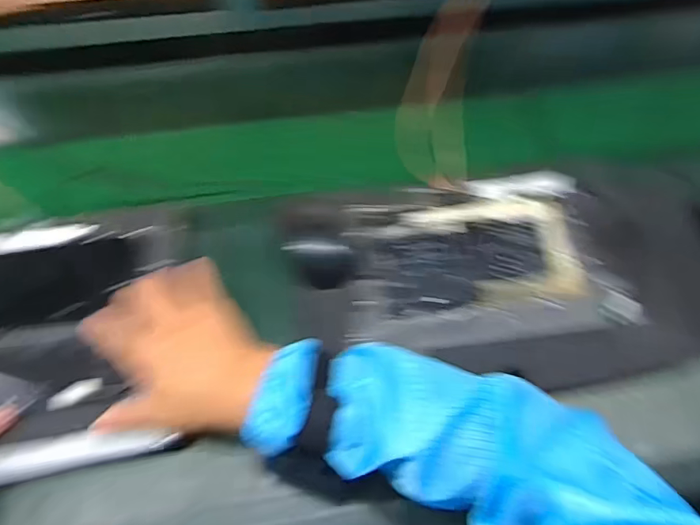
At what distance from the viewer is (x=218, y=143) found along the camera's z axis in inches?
30.31

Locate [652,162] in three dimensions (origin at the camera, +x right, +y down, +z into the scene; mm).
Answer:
(353, -116, 550)

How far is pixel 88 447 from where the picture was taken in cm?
41.4

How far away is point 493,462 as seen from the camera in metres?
0.305

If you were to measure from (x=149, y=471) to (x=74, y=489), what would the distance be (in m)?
0.064

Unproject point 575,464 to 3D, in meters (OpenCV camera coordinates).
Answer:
(0.137, 0.123, 0.291)

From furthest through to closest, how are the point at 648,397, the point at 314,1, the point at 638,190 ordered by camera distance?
the point at 314,1 → the point at 638,190 → the point at 648,397

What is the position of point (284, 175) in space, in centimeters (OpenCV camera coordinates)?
(-10.9, -14.7, 80.2)

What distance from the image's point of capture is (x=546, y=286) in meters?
0.491

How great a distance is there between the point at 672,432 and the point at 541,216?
0.821ft

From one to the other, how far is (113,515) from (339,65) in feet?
2.212

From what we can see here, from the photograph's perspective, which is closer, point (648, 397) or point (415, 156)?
point (648, 397)

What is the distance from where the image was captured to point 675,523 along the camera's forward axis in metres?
0.255

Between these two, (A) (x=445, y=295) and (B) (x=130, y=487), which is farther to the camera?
(A) (x=445, y=295)

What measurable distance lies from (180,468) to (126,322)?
0.462ft

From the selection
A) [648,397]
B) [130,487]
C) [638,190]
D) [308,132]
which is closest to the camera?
[130,487]

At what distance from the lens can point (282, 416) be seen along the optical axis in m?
0.342

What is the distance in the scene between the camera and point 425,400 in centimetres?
33.0

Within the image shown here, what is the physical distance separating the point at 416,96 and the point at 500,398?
35.0cm

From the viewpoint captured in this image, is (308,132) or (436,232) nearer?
(436,232)

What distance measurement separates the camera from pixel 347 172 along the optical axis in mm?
808

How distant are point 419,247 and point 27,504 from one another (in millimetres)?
431

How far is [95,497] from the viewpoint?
1.387ft
